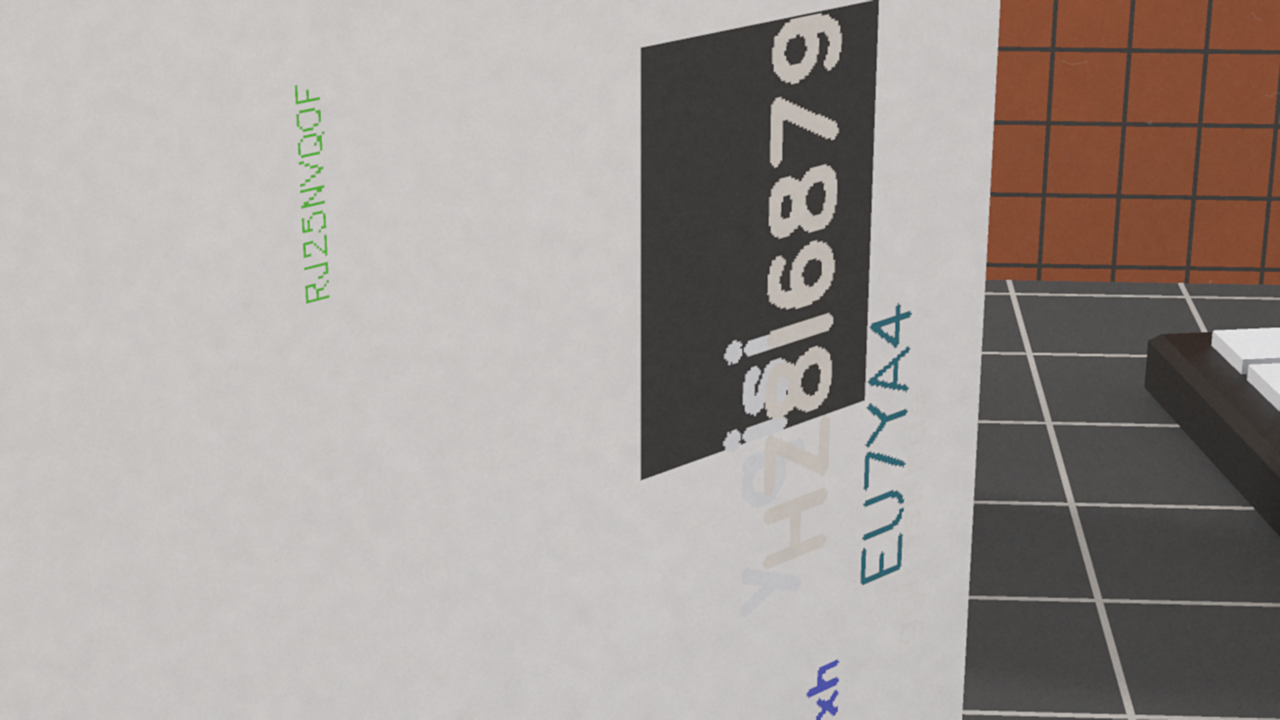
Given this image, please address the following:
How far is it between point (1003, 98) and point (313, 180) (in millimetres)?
658

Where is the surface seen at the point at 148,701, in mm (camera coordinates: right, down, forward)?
(-34, 23, 162)

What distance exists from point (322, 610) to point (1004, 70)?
65.0 cm

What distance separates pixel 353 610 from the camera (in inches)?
6.79

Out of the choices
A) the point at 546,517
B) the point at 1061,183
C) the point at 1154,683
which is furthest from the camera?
the point at 1061,183

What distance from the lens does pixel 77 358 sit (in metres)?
0.151

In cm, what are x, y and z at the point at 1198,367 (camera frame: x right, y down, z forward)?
(10.6, 0.1, 45.2)

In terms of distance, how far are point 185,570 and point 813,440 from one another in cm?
6.2

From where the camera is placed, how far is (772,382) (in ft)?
0.646

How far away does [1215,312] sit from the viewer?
0.524 metres

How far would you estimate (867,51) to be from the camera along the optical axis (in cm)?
19.4

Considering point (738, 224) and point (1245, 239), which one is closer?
point (738, 224)

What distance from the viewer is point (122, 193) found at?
0.493 feet

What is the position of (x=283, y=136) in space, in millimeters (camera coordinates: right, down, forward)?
(-24, -15, 157)

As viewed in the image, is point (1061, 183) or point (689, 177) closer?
point (689, 177)

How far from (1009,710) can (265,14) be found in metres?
0.229

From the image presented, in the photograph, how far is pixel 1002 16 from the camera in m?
0.788

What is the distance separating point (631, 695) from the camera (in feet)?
0.641

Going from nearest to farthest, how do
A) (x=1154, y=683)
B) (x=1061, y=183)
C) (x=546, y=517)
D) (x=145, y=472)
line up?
(x=145, y=472)
(x=546, y=517)
(x=1154, y=683)
(x=1061, y=183)

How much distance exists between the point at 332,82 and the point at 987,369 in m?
0.345

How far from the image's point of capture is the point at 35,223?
0.147m

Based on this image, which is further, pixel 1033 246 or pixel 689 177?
pixel 1033 246
